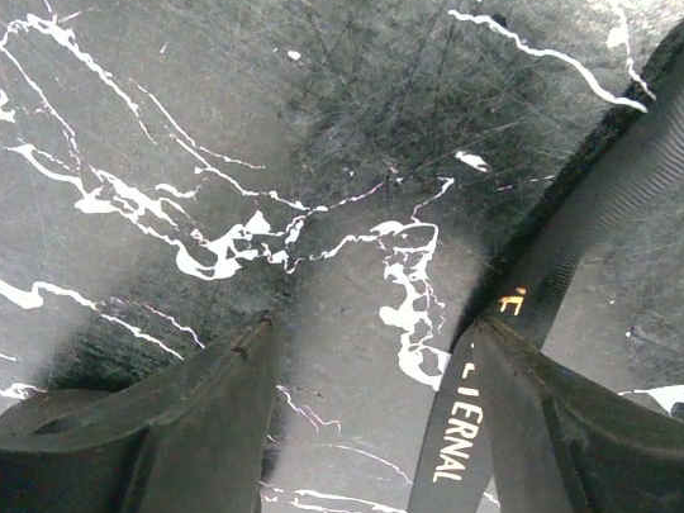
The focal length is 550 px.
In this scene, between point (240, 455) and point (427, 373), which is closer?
point (240, 455)

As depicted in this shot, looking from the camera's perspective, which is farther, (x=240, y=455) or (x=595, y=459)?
(x=240, y=455)

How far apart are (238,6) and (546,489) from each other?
0.104 m

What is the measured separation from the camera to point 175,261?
5.99 inches

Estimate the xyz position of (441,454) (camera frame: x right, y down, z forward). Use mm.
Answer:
(33, 66, 179)

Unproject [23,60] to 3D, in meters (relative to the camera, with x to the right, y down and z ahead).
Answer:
(-0.070, -0.043, 0.126)

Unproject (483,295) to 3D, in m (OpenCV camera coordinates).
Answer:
(0.037, 0.010, 0.142)

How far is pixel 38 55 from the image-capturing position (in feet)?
0.409

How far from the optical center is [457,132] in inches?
4.64

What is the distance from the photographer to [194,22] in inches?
4.50

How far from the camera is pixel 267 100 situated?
0.398ft

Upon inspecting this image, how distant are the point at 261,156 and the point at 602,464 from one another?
97 mm

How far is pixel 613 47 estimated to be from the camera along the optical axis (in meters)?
0.103

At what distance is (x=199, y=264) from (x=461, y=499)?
0.125m

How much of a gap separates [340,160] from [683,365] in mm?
110

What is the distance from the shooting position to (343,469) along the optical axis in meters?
0.196

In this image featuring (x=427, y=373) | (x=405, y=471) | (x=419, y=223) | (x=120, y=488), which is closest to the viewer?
(x=120, y=488)

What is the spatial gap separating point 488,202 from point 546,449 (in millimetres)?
62

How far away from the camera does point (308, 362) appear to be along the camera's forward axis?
167mm

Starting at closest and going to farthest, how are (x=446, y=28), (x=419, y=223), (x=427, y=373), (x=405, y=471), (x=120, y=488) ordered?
1. (x=120, y=488)
2. (x=446, y=28)
3. (x=419, y=223)
4. (x=427, y=373)
5. (x=405, y=471)

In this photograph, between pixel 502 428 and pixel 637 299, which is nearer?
pixel 502 428

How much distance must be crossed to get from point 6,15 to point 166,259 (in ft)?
0.213

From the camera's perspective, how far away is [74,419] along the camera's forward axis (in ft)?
0.265
